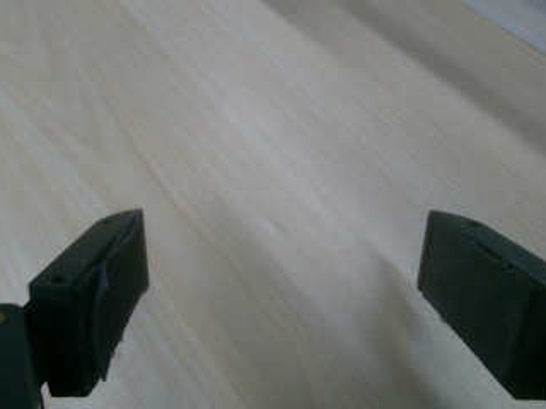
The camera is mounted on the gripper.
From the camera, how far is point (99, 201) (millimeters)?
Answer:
135 mm
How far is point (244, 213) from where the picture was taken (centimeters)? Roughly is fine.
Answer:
13 cm
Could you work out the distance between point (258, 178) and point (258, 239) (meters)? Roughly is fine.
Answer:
0.02 m
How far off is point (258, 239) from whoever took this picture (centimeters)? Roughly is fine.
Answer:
13 cm
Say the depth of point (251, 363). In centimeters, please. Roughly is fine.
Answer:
11 cm
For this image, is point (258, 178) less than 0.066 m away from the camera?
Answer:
No
